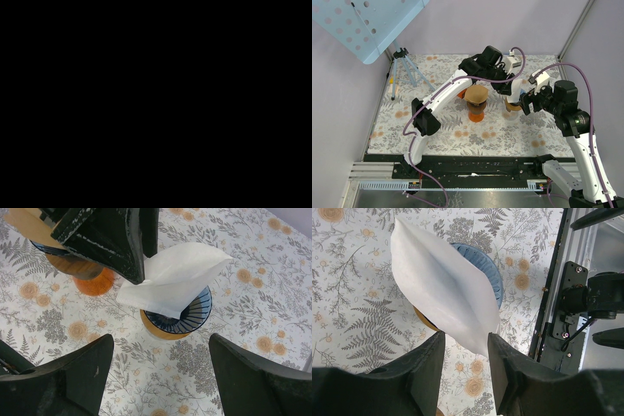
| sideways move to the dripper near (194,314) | right: 0.048 m |
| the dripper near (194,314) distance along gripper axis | 0.096 m |
